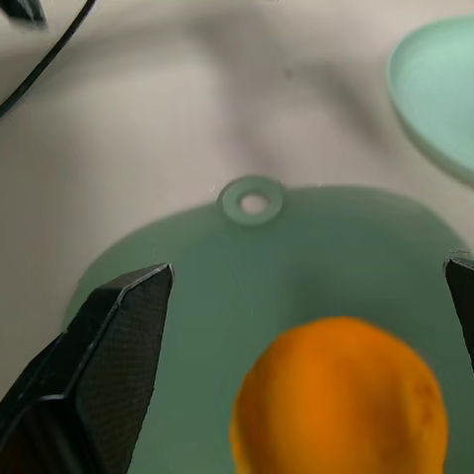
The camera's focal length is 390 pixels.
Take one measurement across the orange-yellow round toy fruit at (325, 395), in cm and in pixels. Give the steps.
Real size ≈ 5.8 cm
Edges: (238, 395), (440, 395)
Size in the image = 440 - 238 = 202 px
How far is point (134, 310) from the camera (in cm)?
7.6
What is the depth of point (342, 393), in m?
0.102
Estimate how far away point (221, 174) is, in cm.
22.7
